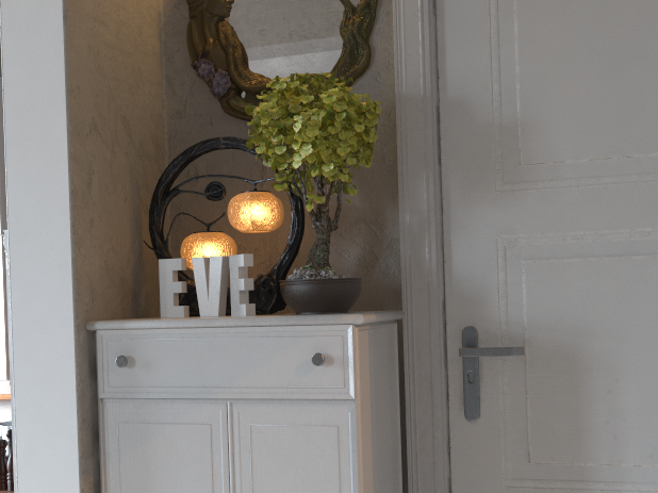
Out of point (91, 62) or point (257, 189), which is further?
point (257, 189)

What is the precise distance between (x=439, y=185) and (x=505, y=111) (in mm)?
233

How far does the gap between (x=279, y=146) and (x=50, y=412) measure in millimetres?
803

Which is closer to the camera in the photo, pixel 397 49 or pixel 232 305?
pixel 232 305

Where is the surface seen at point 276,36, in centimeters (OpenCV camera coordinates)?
(-14, -54, 248)

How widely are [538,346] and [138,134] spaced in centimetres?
114

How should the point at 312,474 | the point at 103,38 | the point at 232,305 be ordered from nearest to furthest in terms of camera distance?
1. the point at 312,474
2. the point at 232,305
3. the point at 103,38

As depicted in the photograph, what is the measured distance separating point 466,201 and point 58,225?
963 millimetres

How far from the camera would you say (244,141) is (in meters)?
2.32

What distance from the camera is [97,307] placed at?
2.21 metres

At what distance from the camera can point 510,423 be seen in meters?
2.24

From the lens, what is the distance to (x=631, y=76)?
219 cm

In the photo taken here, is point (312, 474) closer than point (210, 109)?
Yes

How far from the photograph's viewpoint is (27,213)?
217cm

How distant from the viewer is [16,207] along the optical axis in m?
2.18

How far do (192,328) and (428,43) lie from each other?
0.89 m

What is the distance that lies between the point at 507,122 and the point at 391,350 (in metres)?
0.61

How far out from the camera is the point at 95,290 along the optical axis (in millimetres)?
2201

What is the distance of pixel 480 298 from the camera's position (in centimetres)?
227

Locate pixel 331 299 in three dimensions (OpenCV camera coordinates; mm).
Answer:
(6, 119, 2099)

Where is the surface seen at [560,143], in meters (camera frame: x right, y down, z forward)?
(0.54, -0.24, 2.23)

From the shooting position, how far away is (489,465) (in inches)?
88.5

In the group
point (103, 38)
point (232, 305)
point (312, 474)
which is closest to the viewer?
point (312, 474)
